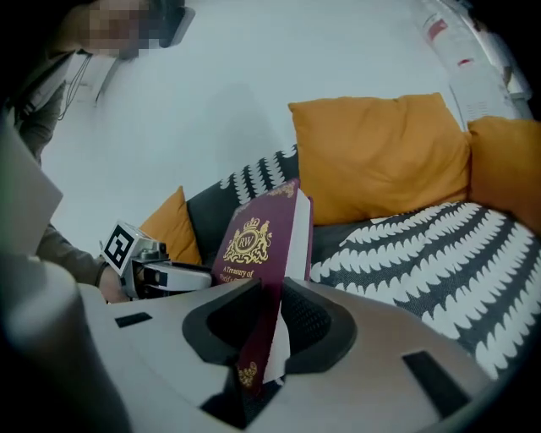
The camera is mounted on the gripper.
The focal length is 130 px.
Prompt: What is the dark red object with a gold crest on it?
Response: It is a book.

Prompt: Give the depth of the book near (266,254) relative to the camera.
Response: Looks like 12 centimetres.

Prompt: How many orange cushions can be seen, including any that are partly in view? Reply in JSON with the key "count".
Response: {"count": 3}

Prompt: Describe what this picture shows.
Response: A gripper holds a maroon book with gold lettering in front of a black and white patterned sofa with orange cushions, while a person stands on the left.

